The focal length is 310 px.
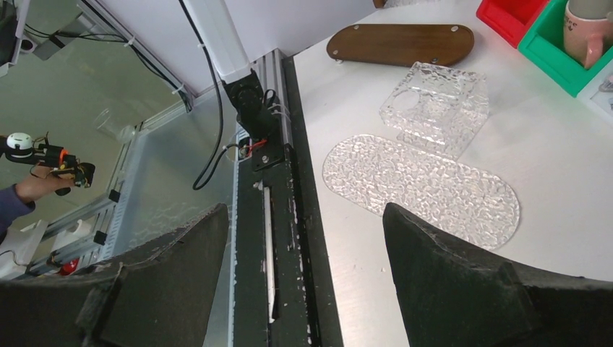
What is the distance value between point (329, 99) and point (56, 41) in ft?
2.304

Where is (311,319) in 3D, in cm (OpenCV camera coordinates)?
(0.3, 19.0, 40.5)

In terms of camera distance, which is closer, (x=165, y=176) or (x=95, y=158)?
(x=165, y=176)

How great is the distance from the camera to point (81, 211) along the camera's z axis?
0.843 m

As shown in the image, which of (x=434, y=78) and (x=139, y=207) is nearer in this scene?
(x=434, y=78)

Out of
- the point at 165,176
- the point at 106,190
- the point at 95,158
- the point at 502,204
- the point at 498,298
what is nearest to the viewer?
the point at 498,298

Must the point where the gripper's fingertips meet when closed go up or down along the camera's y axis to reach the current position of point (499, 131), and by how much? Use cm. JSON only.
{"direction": "up", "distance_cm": 7.5}

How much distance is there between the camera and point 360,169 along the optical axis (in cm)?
49.9

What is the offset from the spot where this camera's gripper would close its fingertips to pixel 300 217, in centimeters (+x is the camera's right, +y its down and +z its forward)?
(-1.3, 5.5, 35.8)

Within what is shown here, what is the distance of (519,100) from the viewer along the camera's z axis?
1.419ft

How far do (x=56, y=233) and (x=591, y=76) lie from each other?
117.7 cm

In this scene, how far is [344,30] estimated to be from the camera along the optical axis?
0.689m

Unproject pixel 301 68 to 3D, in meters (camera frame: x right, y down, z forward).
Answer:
(-0.019, -0.252, 0.745)

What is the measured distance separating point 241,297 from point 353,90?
42.0cm

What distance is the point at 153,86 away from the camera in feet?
2.972

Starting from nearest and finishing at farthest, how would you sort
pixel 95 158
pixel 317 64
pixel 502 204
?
pixel 502 204, pixel 317 64, pixel 95 158

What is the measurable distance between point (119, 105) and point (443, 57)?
91.0cm

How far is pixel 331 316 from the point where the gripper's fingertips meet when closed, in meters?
0.305

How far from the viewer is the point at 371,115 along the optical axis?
1.806ft

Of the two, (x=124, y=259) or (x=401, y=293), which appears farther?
(x=401, y=293)

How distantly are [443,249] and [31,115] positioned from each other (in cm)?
119.2

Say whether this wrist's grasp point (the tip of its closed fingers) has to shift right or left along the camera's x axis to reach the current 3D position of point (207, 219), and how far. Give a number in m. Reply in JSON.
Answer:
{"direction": "left", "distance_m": 0.037}

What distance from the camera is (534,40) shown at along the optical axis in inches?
16.73

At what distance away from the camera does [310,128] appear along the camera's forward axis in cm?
61.0

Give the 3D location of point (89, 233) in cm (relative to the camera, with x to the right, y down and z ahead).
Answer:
(-54.2, 14.9, 76.2)

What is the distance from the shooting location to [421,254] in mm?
100

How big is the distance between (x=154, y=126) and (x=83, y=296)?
1011 mm
